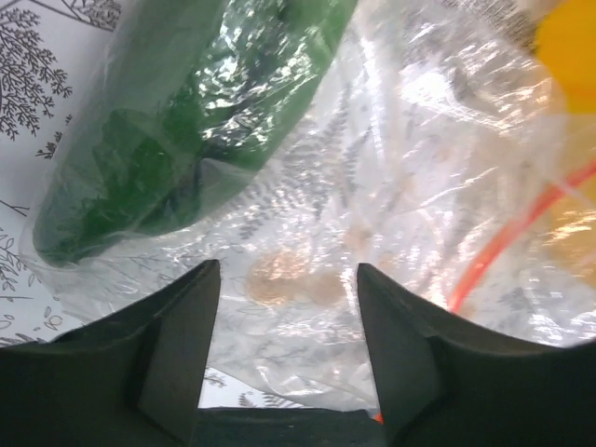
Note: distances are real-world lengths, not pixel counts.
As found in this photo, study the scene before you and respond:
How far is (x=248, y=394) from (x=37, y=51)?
0.240m

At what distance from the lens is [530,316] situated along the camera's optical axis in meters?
0.362

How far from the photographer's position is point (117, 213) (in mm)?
125

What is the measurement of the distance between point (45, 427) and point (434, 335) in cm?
6.9

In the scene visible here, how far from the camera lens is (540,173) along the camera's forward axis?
0.881 feet

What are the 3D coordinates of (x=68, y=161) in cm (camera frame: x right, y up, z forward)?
(-7.4, 2.2, 12.0)

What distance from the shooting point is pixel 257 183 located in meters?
0.193

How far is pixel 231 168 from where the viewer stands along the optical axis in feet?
0.466

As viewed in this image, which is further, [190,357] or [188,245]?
[188,245]

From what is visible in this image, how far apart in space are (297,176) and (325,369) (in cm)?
16.6

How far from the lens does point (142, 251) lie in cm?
18.8

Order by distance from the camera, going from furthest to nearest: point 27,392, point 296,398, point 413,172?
point 296,398
point 413,172
point 27,392

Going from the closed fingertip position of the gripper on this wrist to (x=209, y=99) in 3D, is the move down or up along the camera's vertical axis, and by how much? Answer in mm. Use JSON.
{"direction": "up", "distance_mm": 61}

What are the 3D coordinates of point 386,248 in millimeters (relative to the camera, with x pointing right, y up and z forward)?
(65, -14, 249)

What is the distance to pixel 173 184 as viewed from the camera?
0.131 metres

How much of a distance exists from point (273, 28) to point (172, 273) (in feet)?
0.439

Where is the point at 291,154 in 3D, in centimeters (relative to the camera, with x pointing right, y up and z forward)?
(0.1, 3.8, 19.2)

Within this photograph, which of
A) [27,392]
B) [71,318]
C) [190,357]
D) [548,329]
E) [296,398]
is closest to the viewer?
[27,392]

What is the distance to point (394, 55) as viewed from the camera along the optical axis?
0.612ft

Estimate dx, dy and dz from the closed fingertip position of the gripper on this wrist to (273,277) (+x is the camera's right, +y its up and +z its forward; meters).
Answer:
(-0.009, -0.013, 0.077)

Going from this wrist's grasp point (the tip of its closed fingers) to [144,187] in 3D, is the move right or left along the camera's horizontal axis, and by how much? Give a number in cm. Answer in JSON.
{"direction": "left", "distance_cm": 4.9}

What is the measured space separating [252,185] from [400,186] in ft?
0.313

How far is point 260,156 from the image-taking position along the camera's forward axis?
0.149 m

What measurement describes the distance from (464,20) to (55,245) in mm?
219

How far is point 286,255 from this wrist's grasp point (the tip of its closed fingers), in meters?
0.072

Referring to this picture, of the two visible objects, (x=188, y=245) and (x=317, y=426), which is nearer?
(x=188, y=245)

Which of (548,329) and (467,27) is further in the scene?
(548,329)
